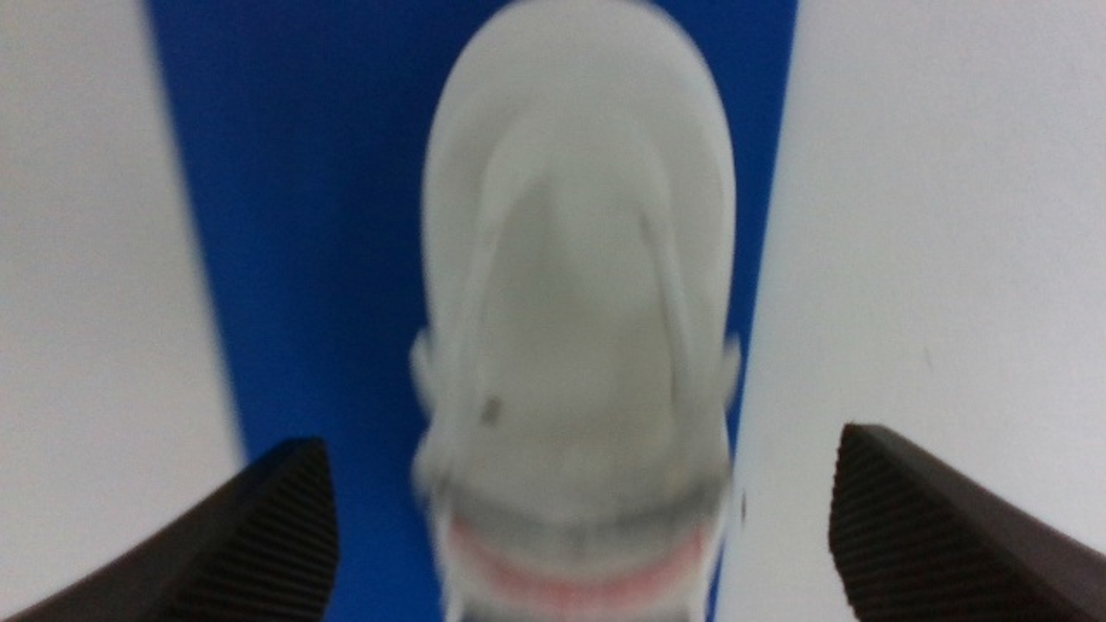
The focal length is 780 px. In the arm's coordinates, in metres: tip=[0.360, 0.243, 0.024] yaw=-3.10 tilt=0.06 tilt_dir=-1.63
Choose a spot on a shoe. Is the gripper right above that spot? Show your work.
Shoe: pixel (574, 356)
Spot straight below the gripper: (583, 459)
Offset right in the picture ≈ -0.002 m
Offset up in the picture ≈ 0.019 m
Picture right, in the arm's axes = (cos(yaw), sin(yaw)) = (cos(-3.10), sin(-3.10)) = (-0.999, -0.042)
Picture up, in the arm's axes = (-sin(yaw), cos(yaw)) = (0.042, -0.999)
Move = offset right × picture right + offset up × picture up = -0.002 × (-0.999, -0.042) + 0.019 × (0.042, -0.999) = (0.003, -0.019) m
New position = tip + move = (0.360, 0.243) + (0.003, -0.019) = (0.363, 0.224) m
Distance to move = √(0.003² + (-0.019)²) = 0.019 m
Lined up (within 0.02 m)? 0.019 < 0.02, so yes
